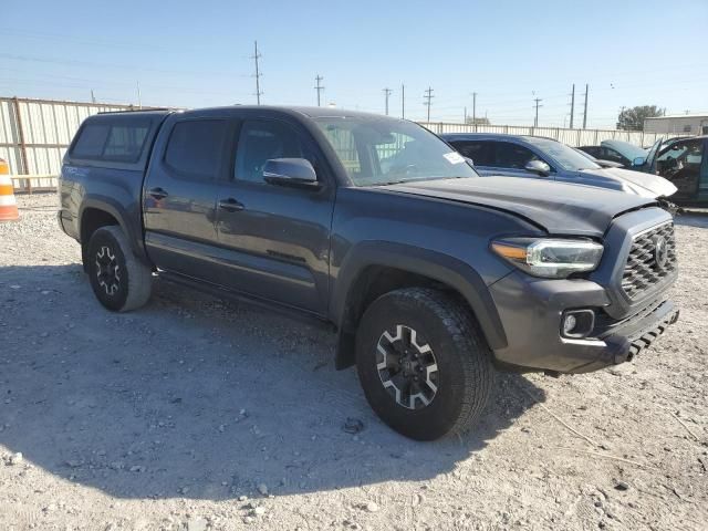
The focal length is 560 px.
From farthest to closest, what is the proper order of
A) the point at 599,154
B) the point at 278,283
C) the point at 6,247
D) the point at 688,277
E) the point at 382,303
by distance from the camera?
the point at 599,154 → the point at 6,247 → the point at 688,277 → the point at 278,283 → the point at 382,303

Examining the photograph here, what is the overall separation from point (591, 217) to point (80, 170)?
15.8ft

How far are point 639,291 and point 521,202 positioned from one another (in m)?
0.76

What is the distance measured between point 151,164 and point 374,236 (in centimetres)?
255

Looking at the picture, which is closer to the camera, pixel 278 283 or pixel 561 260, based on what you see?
pixel 561 260

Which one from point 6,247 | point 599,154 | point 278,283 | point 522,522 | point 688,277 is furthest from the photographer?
point 599,154

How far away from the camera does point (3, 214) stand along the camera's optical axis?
32.7 ft

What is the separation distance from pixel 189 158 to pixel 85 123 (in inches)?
82.1

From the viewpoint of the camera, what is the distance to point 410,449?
3.09m

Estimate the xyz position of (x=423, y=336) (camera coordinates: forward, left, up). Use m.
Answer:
(3.00, -0.37, -0.38)

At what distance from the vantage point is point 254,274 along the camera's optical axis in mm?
3949

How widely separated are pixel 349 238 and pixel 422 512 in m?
1.52

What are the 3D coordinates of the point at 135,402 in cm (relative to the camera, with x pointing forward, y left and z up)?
(359, 140, -87)

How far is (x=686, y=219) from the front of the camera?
11.5m

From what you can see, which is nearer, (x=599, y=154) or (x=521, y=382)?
(x=521, y=382)

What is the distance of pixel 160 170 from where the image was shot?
4.67 metres

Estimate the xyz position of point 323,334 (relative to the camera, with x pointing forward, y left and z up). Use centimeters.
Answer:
(479, 26, -59)

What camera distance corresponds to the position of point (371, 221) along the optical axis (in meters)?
3.21

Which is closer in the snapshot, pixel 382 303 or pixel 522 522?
pixel 522 522

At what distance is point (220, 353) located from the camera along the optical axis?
4.41 metres

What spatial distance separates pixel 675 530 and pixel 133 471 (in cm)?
255

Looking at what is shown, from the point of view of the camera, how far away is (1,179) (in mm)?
9727

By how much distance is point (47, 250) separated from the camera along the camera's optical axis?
7.91m
